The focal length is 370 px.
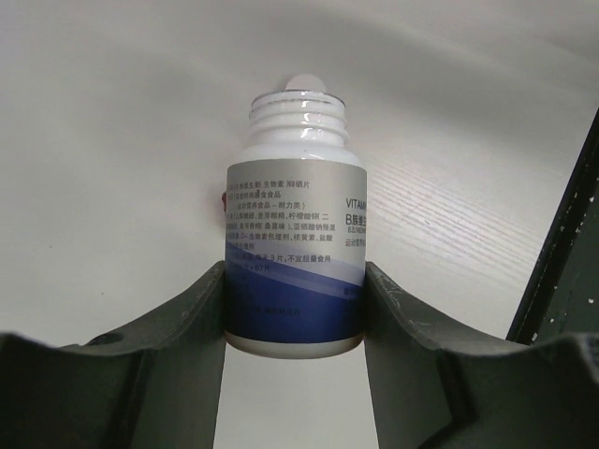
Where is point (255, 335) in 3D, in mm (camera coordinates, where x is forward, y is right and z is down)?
(113, -15, 33)

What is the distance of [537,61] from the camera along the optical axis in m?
0.352

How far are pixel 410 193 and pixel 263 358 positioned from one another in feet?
0.651

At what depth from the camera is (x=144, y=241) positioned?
339 millimetres

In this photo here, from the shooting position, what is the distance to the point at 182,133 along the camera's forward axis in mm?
355

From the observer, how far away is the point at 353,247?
118 mm

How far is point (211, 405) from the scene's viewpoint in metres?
0.113

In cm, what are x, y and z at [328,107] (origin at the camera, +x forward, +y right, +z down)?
(12.1, 0.8, -4.0)

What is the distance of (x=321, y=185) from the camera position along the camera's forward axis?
11.2 cm

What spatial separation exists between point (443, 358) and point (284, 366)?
0.909ft

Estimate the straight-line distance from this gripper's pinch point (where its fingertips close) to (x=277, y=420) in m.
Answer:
0.218

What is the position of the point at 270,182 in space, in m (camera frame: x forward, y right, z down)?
(0.113, -0.010, -0.014)

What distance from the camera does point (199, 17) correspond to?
37.4 cm

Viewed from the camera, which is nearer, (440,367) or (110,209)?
(440,367)

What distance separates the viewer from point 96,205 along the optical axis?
347 millimetres

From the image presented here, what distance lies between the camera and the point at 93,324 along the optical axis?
1.079ft

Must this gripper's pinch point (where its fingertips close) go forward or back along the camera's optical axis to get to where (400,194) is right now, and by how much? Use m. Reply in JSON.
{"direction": "forward", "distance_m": 0.187}

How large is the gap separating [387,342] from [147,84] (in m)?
0.366

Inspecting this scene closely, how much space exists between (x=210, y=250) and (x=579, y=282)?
0.328 meters

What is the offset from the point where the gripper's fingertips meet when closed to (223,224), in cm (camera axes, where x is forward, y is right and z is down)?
(18.9, -7.2, -2.0)

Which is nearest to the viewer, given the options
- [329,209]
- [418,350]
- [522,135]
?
[418,350]

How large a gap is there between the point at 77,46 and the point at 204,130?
0.169 m

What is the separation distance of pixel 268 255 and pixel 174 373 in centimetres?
4.3

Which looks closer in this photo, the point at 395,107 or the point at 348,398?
the point at 348,398

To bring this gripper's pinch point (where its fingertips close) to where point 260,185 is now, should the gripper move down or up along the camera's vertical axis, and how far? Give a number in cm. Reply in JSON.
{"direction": "up", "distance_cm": 3.1}

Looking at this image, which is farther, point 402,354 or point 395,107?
point 395,107

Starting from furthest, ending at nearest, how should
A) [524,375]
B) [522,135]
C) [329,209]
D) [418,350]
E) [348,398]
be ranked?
[522,135] → [348,398] → [329,209] → [418,350] → [524,375]
